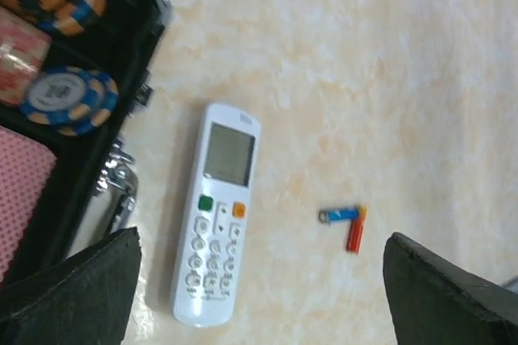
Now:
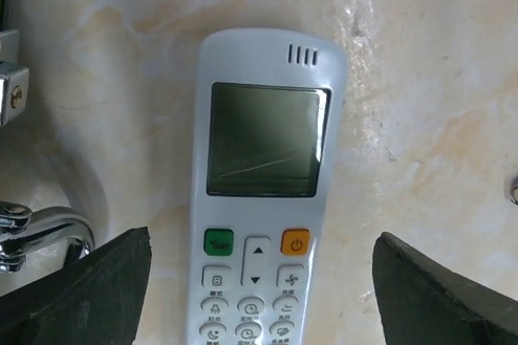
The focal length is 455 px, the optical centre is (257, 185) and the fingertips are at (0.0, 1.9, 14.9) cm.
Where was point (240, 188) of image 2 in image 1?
[217, 176]
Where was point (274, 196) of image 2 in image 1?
[231, 183]
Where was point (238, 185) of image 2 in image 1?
[216, 174]
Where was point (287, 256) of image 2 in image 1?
[235, 218]
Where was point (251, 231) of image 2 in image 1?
[220, 200]
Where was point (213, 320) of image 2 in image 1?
[196, 254]
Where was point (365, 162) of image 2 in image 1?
[259, 188]
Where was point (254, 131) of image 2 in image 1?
[225, 150]
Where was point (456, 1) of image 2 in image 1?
[290, 121]
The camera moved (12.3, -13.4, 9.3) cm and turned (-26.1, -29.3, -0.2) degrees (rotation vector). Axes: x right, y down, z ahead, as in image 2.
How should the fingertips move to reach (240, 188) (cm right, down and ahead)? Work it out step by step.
In image 1: (217, 176)
Lens distortion: small
Corrected for the turn = (217, 176) rotated by (26.1, 29.3, 0.2) degrees = (479, -67)
Disparity in y = -67 - 188 = -255 px
Pixels from centre = -67 - 185 = -252 px
Depth = (focal length * move down - pixels from centre * move ahead) / disparity = (455 * (-13.4) - (-252) * 9.3) / (-255) = (-6097 - (-2343.6)) / (-255) = -3753.4 / (-255) = 14.7 cm
Right of the camera = (x - centre x) * depth / focal length = (240 - 257) * 14.7 / 455 = -0.5 cm
Down from the camera = (y - centre y) * depth / focal length = (188 - 185) * 14.7 / 455 = 0.1 cm
Offset = (right, down, depth) - fingertips = (-0.5, 0.1, 14.7) - (0.0, 1.9, 14.9) = (-0.5, -1.8, -0.2) cm
Would closing now pinch that exact spot? maybe
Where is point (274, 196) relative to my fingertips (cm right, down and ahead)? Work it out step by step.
In image 1: (231, 183)
Lens distortion: small
Corrected for the turn = (231, 183) rotated by (26.1, 29.3, 0.2) degrees = (498, -60)
Disparity in y = -60 - 196 = -256 px
Pixels from centre = -60 - 185 = -245 px
Depth = (focal length * move down - pixels from centre * move ahead) / disparity = (455 * (-13.4) - (-245) * 9.3) / (-256) = (-6097 - (-2278.5)) / (-256) = -3818.5 / (-256) = 14.9 cm
Right of the camera = (x - centre x) * depth / focal length = (274 - 257) * 14.9 / 455 = 0.6 cm
Down from the camera = (y - centre y) * depth / focal length = (196 - 185) * 14.9 / 455 = 0.4 cm
Offset = (right, down, depth) - fingertips = (0.6, 0.4, 14.9) - (0.0, 1.9, 14.9) = (0.6, -1.5, 0.0) cm
Would closing now pinch that exact spot? maybe
